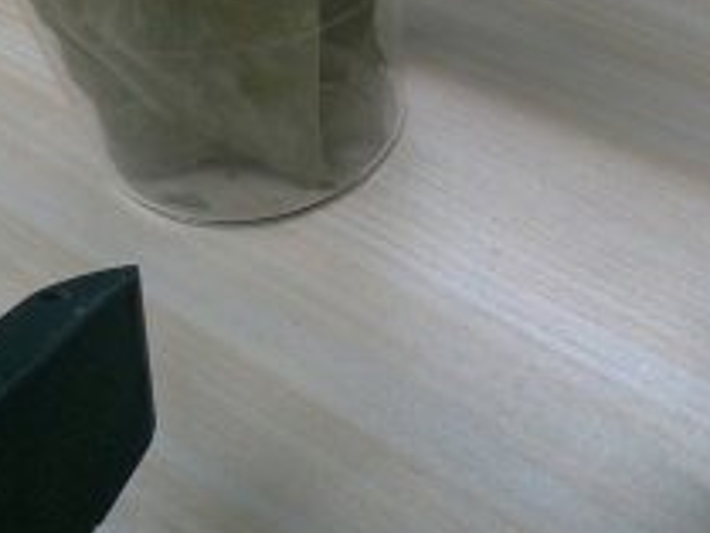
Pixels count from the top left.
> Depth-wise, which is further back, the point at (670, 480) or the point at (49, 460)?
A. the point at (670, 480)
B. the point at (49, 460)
A. the point at (670, 480)
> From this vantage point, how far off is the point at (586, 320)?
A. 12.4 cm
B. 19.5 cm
A. 12.4 cm
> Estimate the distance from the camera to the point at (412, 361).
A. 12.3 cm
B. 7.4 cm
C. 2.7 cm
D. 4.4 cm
A. 12.3 cm
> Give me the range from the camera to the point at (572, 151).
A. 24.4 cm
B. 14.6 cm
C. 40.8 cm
B. 14.6 cm
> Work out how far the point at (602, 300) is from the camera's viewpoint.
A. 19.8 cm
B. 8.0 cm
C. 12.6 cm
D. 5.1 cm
C. 12.6 cm
